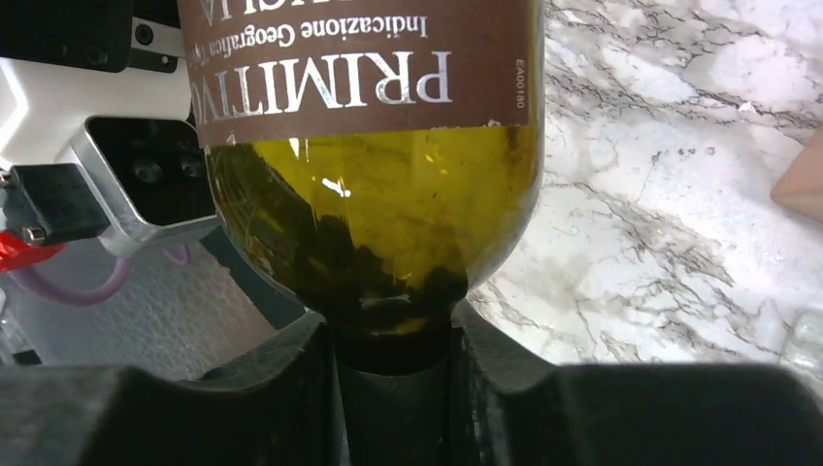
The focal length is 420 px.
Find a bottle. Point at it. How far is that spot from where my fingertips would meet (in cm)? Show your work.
Where the fingertips would meet: at (399, 289), depth ≈ 14.9 cm
Bottle: at (367, 99), depth ≈ 7.5 cm
Ahead = object depth - fingertip depth = 7.5 - 14.9 = -7.4 cm
Right of the fingertips ≈ -0.3 cm
Down from the fingertips ≈ -4.3 cm
Straight-line distance = √(ahead² + right² + down²) = √((-7.4)² + (-0.3)² + (-4.3)²) = 8.6 cm
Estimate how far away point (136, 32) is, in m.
0.121
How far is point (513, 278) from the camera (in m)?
0.375
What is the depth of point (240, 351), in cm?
49.9
